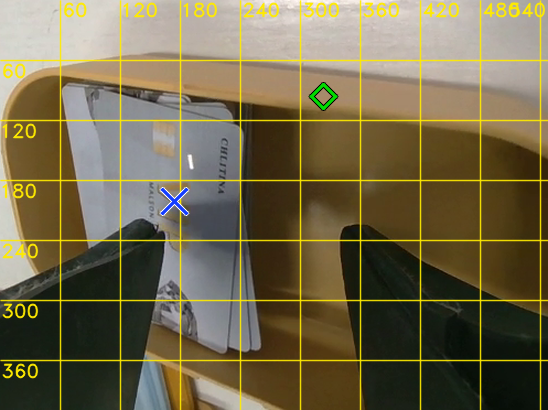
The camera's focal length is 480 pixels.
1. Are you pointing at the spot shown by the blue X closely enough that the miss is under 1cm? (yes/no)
No.
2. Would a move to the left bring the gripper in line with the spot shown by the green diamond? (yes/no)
No.
